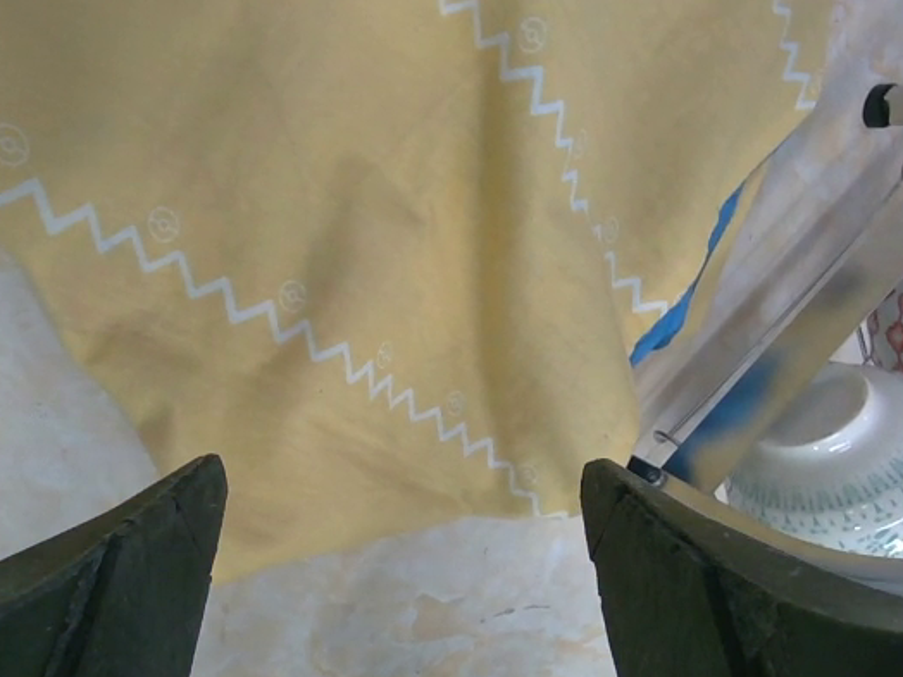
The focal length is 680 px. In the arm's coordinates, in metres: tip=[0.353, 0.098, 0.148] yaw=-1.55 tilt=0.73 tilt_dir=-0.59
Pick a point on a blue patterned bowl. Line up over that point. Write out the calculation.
Blue patterned bowl: pixel (845, 476)
Going straight down, the gripper lands at: (270, 365)
Offset right in the image ≈ 0.215 m
Offset up in the image ≈ -0.054 m
Image right, in the arm's axes = (cos(yaw), sin(yaw)) = (cos(-1.55), sin(-1.55)) = (0.021, -1.000)
Image up, in the arm's axes = (-sin(yaw), cos(yaw)) = (1.000, 0.021)
Move = offset right · image right + offset up · image up = 0.215 · (0.021, -1.000) + (-0.054) · (1.000, 0.021) = (-0.049, -0.216) m
Goal = tip + move = (0.353, 0.098) + (-0.049, -0.216) = (0.304, -0.118) m
Length of the move = √((-0.049)² + (-0.216)²) = 0.221 m
Lined up already (within 0.02 m)? 0.221 ≥ 0.02, so no
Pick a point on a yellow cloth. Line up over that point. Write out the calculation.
Yellow cloth: pixel (359, 229)
Going straight down, the gripper lands at: (270, 365)
Offset right in the image ≈ 0.036 m
Offset up in the image ≈ 0.046 m
Image right, in the arm's axes = (cos(yaw), sin(yaw)) = (cos(-1.55), sin(-1.55)) = (0.021, -1.000)
Image up, in the arm's axes = (-sin(yaw), cos(yaw)) = (1.000, 0.021)
Move = offset right · image right + offset up · image up = 0.036 · (0.021, -1.000) + 0.046 · (1.000, 0.021) = (0.047, -0.035) m
Goal = tip + move = (0.353, 0.098) + (0.047, -0.035) = (0.400, 0.063) m
Length of the move = √(0.047² + (-0.035)²) = 0.059 m
Lined up already (within 0.02 m)? 0.059 ≥ 0.02, so no
